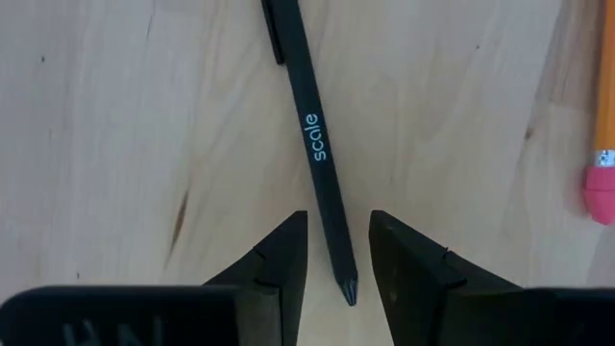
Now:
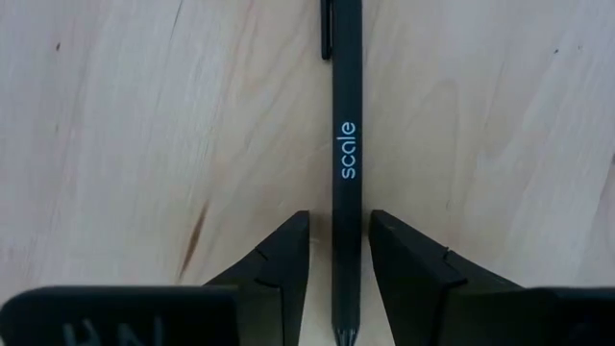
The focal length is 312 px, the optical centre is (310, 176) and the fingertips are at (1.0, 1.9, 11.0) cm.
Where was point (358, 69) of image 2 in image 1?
[307, 71]
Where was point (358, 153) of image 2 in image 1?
[325, 139]
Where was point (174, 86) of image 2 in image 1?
[154, 91]
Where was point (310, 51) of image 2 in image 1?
[267, 56]
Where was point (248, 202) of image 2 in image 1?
[224, 186]
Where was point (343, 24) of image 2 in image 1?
[291, 35]
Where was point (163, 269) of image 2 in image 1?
[154, 254]
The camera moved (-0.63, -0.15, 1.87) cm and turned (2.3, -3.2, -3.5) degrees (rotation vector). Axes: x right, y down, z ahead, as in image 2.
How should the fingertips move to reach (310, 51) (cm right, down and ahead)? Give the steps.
Match in image 1: (267, 56)
Lens distortion: small
Without the rotation = (267, 56) rotated by (-2.3, 3.2, 3.5) degrees = (292, 69)
Disparity in x = 292 − 310 = -18 px
Pixels from centre = 292 − 310 = -18 px
Depth = (focal length × move right − pixels from centre × move ahead) / disparity = (312 × (-0.63) − (-18) × 1.87) / (-18) = (-196.56 − (-33.66)) / (-18) = -162.9 / (-18) = 9.1 cm
Right of the camera = (x − centre x) × depth / focal length = (310 − 310) × 9.1 / 312 = 0.0 cm
Down from the camera = (y − centre y) × depth / focal length = (51 − 176) × 9.1 / 312 = -3.6 cm
Offset = (right, down, depth) − fingertips = (0.0, -3.6, 9.1) − (1.0, 1.9, 11.0) = (-1.0, -5.5, -1.9) cm
Would closing now pinch that exact spot? no
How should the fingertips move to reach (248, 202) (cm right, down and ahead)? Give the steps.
Match in image 1: (224, 186)
Lens distortion: small
Without the rotation = (224, 186) rotated by (-2.3, 3.2, 3.5) degrees = (242, 194)
Disparity in y = 194 − 202 = -8 px, too small to triangulate
Estimated depth ≈ 10.1 cm
Right of the camera = (x − centre x) × depth / focal length = (248 − 310) × 10.1 / 312 = -2.0 cm
Down from the camera = (y − centre y) × depth / focal length = (202 − 176) × 10.1 / 312 = 0.8 cm
Offset = (right, down, depth) − fingertips = (-2.0, 0.8, 10.1) − (1.0, 1.9, 11.0) = (-3.0, -1.1, -0.9) cm
Would closing now pinch that exact spot? maybe
